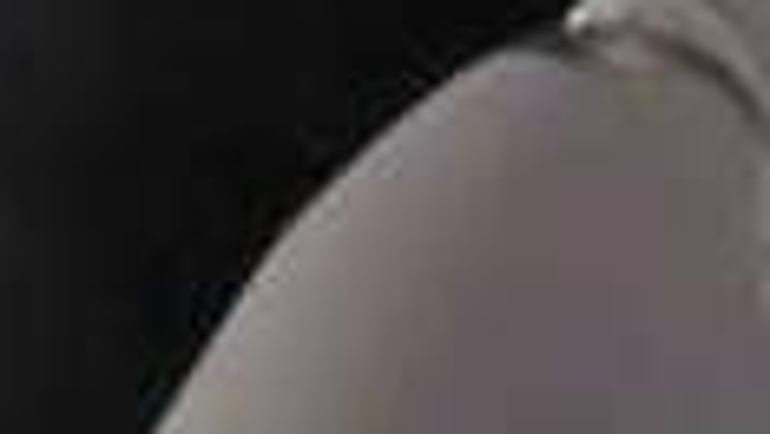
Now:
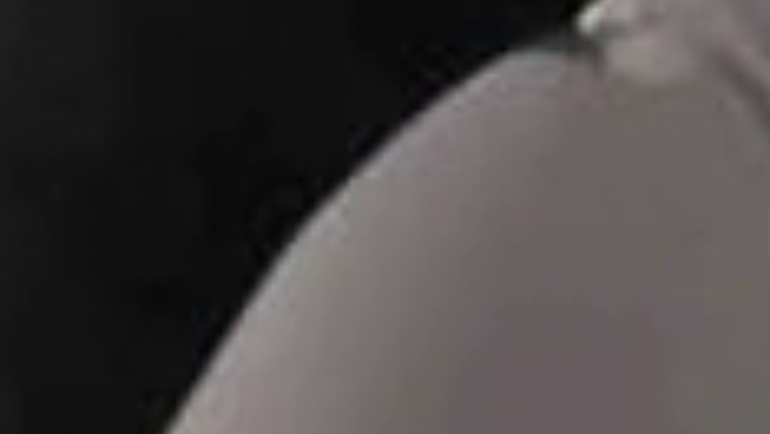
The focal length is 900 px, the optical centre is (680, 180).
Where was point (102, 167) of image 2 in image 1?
[142, 164]
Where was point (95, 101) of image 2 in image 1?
[135, 99]
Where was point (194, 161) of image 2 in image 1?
[235, 157]
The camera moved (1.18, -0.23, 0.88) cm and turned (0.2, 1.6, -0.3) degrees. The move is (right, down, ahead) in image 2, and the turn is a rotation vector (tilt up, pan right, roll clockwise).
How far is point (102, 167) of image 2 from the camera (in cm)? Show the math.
Same point in image 1: (142, 164)
Lens distortion: too large to triangulate
Depth ≈ 75.6 cm
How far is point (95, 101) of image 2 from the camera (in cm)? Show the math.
Same point in image 1: (135, 99)
Lens distortion: too large to triangulate
Depth ≈ 77.5 cm
